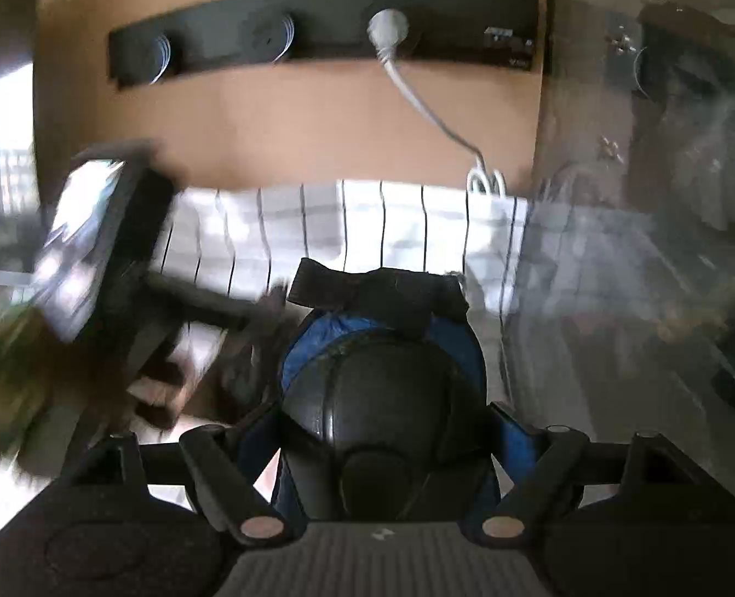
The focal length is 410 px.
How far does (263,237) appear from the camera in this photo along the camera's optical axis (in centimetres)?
44.6

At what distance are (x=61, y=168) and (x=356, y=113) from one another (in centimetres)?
44.4

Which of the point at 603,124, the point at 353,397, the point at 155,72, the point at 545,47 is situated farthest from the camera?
the point at 155,72

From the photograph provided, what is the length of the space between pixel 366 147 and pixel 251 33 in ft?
0.583

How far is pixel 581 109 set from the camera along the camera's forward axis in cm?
24.2

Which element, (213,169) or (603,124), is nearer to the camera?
(603,124)

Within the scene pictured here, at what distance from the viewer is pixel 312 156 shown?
16.76 inches

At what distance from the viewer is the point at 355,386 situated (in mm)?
107

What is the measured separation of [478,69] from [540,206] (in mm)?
154

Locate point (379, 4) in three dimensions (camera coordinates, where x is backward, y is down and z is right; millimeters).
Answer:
(-322, -284, 9)

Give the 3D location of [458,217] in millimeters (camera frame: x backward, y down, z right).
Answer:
(-394, -81, 89)

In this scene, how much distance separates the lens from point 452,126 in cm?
38.9

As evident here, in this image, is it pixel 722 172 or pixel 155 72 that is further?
pixel 155 72

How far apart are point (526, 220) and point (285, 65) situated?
11.55 inches

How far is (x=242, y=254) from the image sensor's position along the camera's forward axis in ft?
1.552

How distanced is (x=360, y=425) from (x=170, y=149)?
46.4 cm

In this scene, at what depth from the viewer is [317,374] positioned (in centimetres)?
10.9

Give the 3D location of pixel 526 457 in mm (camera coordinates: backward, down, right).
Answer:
(-92, 40, 40)

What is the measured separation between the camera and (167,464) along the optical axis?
0.248 ft

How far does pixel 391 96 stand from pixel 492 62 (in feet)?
0.357

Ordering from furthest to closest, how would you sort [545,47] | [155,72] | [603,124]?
1. [155,72]
2. [545,47]
3. [603,124]

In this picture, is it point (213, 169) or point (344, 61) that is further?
point (213, 169)

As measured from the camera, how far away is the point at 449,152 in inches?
15.79
